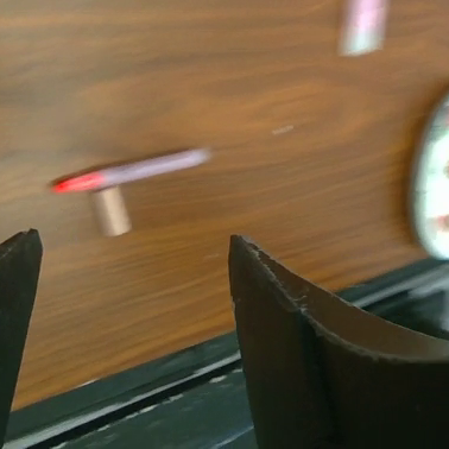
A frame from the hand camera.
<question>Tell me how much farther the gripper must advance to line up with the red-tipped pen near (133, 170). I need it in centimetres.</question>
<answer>11.0 centimetres more.</answer>
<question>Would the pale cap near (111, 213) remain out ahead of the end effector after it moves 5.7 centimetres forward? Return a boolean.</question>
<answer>True</answer>
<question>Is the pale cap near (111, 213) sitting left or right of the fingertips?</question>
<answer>left</answer>
